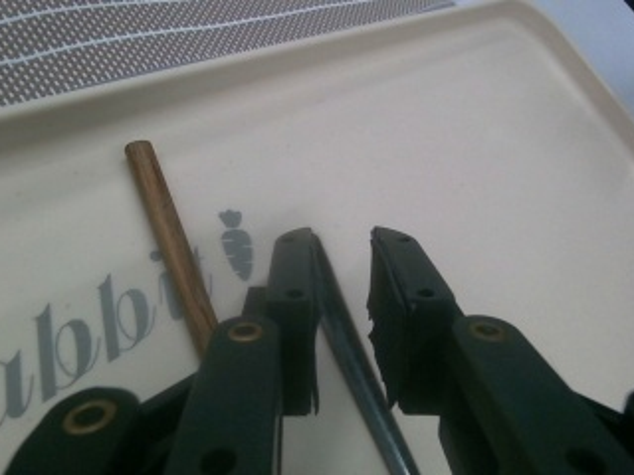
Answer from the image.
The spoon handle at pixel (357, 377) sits 11.5 centimetres from the camera.
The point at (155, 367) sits 9.3 centimetres from the camera.
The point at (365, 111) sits 16.2 centimetres from the camera.
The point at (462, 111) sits 19.4 centimetres from the camera.
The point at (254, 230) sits 11.9 centimetres from the camera.
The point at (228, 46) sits 14.7 centimetres from the camera.
